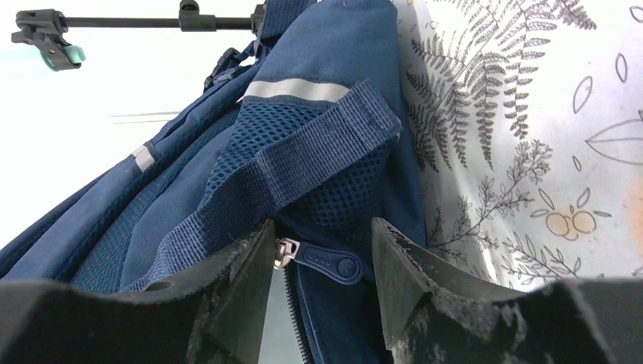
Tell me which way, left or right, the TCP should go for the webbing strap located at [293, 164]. Should be left.
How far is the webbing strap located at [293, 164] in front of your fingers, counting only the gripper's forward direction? Around 0.4 inches forward.
